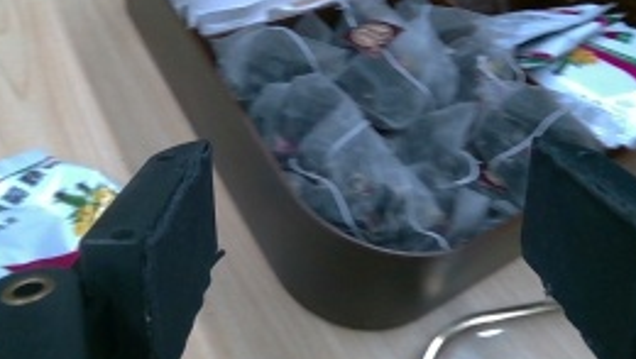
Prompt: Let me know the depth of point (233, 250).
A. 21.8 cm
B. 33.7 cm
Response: A

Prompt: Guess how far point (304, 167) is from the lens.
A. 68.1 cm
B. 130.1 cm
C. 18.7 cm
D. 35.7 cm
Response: C

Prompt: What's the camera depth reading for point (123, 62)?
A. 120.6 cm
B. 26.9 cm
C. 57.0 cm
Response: B

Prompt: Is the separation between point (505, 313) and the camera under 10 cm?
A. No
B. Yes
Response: A

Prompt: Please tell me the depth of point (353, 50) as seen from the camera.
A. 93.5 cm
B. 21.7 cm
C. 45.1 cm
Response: B

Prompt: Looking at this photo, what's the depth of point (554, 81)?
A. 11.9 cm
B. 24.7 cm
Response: B

